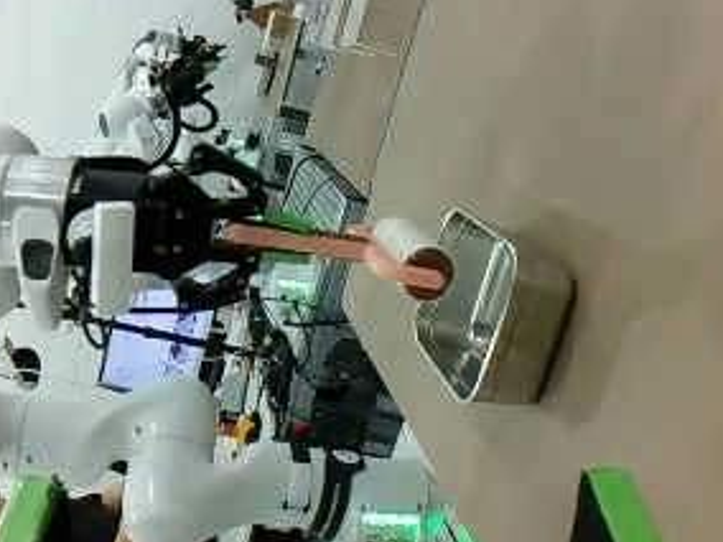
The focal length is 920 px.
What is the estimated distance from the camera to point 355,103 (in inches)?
87.40

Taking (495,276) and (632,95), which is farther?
(495,276)

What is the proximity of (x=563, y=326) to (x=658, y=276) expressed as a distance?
0.390 ft

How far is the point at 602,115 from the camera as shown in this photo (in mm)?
689

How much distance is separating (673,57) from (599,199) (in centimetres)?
12.0

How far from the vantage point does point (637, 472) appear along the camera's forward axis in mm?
536

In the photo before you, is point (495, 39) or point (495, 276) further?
point (495, 39)

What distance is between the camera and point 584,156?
2.305ft

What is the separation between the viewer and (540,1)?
0.86 metres

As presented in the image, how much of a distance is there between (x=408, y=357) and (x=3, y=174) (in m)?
0.50

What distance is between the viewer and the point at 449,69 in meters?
1.10

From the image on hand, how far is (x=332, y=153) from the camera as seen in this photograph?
95.68 inches

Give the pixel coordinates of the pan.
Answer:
(505, 311)

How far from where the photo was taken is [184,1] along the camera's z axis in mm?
4289

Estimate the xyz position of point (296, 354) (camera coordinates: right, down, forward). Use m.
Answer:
(-0.169, 0.219, 2.390)

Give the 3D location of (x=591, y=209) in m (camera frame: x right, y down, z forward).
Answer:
(0.172, -0.045, 0.672)

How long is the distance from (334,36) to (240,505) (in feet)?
5.41
